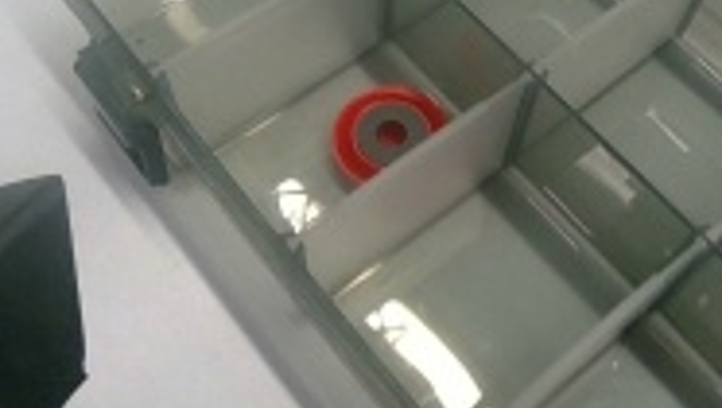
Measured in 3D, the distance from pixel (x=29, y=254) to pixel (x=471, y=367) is 12.5cm.
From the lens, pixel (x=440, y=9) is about 18.9cm away.
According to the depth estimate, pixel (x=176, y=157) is 20.9cm from the camera.
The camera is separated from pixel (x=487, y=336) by 19.2cm.
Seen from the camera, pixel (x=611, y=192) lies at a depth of 17.6cm.
